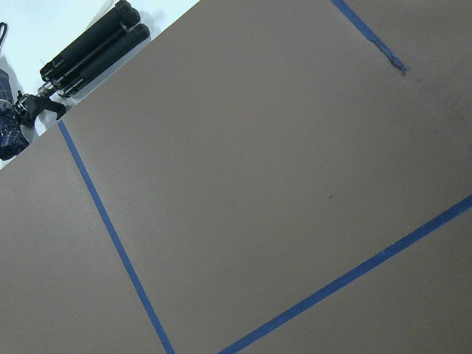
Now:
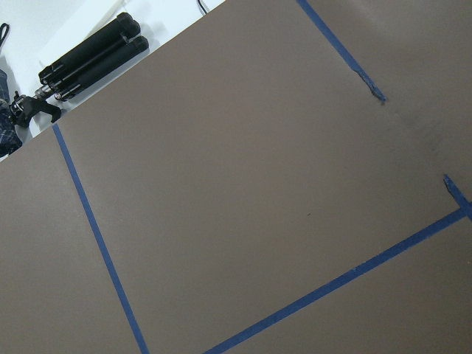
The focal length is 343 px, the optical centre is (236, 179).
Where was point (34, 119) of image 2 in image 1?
[39, 117]
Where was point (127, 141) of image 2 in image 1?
[135, 133]
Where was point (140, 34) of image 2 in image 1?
[140, 22]
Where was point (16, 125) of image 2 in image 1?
[21, 125]
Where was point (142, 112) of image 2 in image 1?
[148, 102]
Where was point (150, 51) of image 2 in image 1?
[152, 38]
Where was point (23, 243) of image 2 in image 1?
[37, 244]
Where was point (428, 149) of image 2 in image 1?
[456, 119]
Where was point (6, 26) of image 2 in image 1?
[3, 25]
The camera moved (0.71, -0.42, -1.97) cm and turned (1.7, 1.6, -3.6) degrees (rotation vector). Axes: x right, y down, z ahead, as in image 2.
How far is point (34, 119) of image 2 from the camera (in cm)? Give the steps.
Match in image 1: (39, 117)
Lens distortion: small
Without the rotation = (39, 117) rotated by (-1.7, -1.6, 3.6) degrees = (31, 114)
Disparity in y = 114 - 119 = -5 px, too small to triangulate
Estimated depth ≈ 64.3 cm
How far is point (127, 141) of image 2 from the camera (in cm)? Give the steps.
Match in image 1: (135, 133)
Lens distortion: small
Without the rotation = (135, 133) rotated by (-1.7, -1.6, 3.6) degrees = (128, 136)
Disparity in y = 136 - 141 = -5 px, too small to triangulate
Estimated depth ≈ 49.0 cm
